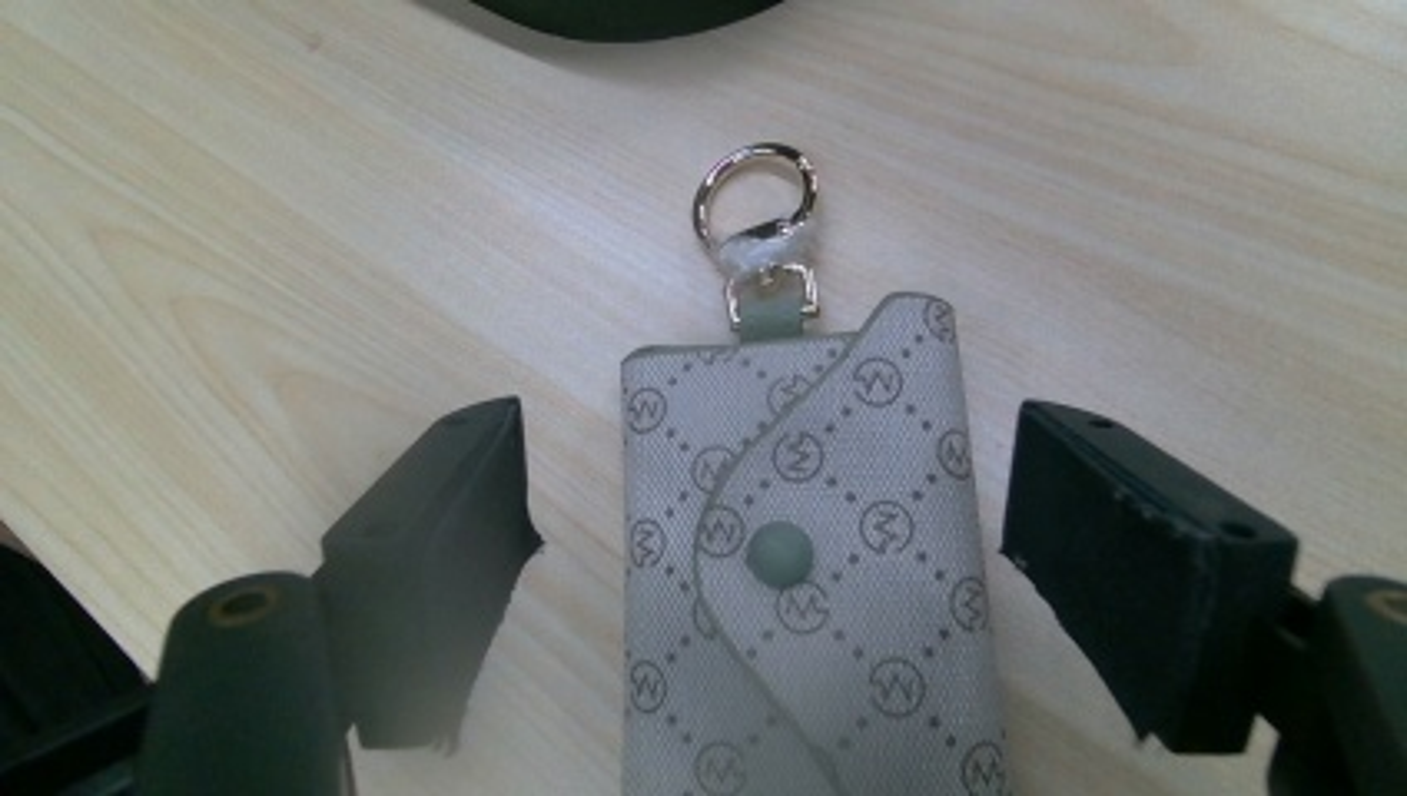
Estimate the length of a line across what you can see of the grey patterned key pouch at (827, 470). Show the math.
Real span ≈ 6.0 cm
Edges: (628, 470), (970, 470)
Span in the image = 970 − 628 = 342 px
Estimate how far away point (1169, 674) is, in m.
0.070
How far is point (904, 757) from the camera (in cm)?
10.7
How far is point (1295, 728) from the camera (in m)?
0.064
